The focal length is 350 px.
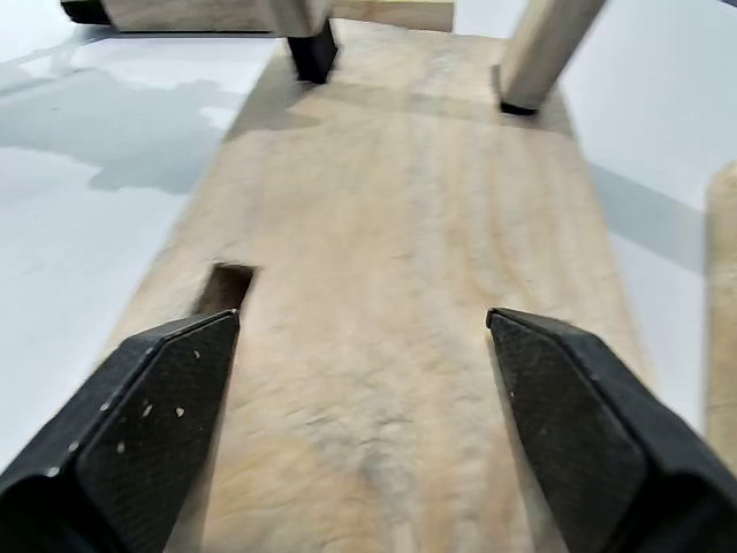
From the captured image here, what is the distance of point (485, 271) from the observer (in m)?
0.109

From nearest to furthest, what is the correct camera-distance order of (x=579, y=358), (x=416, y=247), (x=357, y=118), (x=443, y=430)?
(x=579, y=358) < (x=443, y=430) < (x=416, y=247) < (x=357, y=118)

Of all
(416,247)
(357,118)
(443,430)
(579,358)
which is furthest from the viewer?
(357,118)

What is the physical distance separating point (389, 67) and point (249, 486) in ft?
0.588

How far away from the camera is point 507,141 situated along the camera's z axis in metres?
0.142

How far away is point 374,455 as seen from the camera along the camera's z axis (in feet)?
0.269

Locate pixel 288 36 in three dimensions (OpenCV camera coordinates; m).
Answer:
(-0.032, -0.110, 0.147)

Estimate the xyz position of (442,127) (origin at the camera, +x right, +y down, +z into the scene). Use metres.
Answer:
(0.032, -0.071, 0.144)

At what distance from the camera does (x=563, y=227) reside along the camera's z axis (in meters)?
0.120

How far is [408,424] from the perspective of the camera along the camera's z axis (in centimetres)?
8.6

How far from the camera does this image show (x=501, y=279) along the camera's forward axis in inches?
4.24

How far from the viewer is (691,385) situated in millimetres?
112

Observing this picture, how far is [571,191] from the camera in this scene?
0.426ft

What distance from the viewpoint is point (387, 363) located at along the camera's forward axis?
93 mm

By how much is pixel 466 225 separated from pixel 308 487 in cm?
9.0

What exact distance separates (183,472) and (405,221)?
0.092 metres

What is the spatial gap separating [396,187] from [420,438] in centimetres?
8.4

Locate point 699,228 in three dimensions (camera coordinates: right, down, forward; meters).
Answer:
(0.139, -0.029, 0.145)

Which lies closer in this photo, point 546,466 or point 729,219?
point 546,466

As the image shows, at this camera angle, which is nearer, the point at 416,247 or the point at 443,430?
the point at 443,430

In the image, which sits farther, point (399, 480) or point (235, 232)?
point (235, 232)

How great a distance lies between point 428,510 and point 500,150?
0.128 meters
